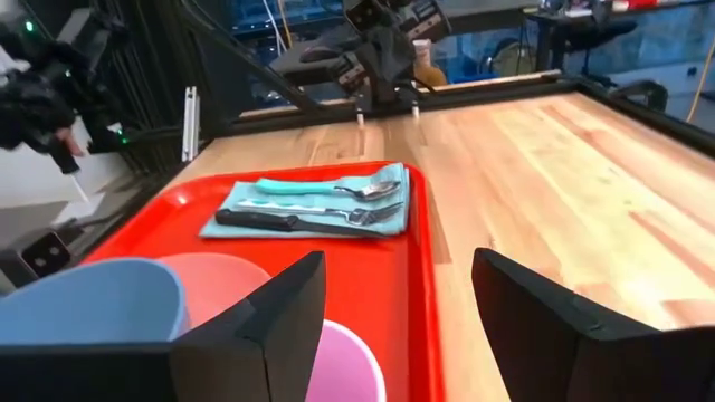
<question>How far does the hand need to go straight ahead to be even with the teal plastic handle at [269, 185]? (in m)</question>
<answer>0.352 m</answer>
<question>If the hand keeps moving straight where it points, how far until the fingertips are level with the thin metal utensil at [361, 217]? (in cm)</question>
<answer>26.8 cm</answer>
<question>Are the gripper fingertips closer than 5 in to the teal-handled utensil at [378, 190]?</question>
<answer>nope</answer>
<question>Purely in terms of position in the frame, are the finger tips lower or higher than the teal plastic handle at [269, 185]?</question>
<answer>lower</answer>
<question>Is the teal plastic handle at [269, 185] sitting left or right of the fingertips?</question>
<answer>left</answer>
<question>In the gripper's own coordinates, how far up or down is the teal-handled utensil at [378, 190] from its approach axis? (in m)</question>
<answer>down 0.082 m</answer>
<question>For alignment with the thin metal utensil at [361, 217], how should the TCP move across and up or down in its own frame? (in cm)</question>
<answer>left 1.5 cm / down 9.9 cm</answer>
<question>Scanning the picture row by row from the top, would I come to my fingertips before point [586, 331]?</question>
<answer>yep</answer>
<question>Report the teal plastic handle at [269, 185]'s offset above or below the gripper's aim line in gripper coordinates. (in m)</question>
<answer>down 0.091 m</answer>
